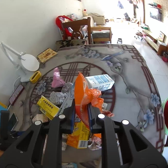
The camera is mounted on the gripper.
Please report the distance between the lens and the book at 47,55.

62.9 centimeters.

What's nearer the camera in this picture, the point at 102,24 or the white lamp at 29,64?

The white lamp at 29,64.

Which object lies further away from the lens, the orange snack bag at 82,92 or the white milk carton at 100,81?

The white milk carton.

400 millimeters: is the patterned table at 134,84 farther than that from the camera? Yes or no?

No.

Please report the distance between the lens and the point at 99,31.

181.0 centimeters.

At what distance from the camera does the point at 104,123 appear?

6.4 centimeters.

